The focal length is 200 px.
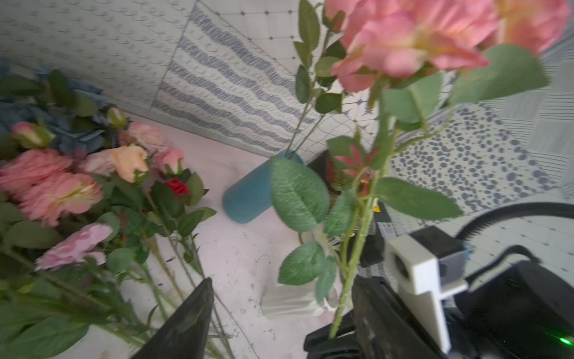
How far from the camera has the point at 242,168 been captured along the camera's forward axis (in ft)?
1.983

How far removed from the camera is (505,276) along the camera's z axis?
180mm

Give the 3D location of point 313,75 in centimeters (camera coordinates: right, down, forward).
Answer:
(4.8, -14.7, 32.0)

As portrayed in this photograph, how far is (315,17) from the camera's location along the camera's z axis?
0.254 metres

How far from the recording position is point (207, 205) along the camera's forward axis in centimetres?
47.6

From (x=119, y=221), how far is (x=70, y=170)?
9.3 centimetres

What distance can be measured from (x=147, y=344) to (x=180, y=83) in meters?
0.493

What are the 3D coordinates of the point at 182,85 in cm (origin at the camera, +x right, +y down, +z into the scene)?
(-22.7, -18.8, 45.4)

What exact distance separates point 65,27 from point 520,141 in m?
1.098

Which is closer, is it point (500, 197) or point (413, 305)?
point (413, 305)

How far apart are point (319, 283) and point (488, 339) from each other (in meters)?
0.169

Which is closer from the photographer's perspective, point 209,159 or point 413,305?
point 413,305

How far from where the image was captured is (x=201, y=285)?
0.285 ft

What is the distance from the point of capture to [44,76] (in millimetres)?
268

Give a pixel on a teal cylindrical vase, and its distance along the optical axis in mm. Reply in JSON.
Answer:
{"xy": [248, 196], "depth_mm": 441}

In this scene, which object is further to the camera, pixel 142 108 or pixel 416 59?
pixel 142 108

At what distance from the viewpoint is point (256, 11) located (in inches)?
14.33

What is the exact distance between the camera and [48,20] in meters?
0.315
